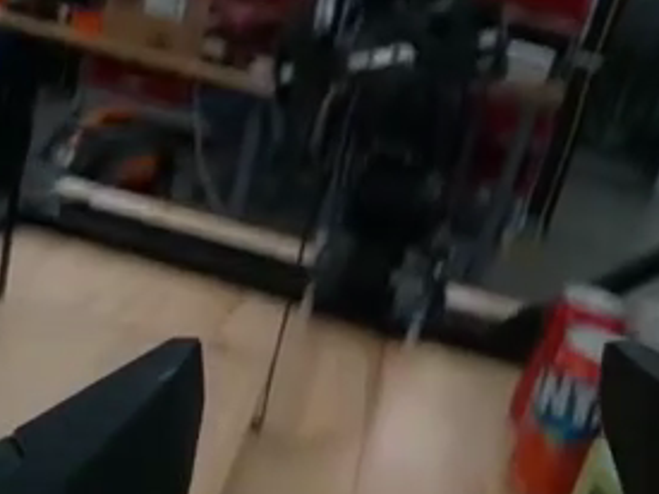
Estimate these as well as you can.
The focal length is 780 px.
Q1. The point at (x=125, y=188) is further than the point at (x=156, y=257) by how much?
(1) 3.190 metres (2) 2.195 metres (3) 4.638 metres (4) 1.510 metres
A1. 4

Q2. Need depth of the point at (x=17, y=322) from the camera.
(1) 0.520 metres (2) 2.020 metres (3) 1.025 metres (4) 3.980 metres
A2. 1

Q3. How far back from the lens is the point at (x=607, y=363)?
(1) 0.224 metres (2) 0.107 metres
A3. 2

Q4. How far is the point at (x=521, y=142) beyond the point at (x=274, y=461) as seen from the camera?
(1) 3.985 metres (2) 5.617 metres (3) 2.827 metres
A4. 3

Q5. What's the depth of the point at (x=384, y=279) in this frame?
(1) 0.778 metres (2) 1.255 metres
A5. 1

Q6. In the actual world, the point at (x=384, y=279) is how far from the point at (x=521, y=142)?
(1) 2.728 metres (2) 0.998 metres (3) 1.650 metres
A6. 1

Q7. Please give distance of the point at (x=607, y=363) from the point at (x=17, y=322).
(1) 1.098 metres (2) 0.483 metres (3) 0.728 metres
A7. 2

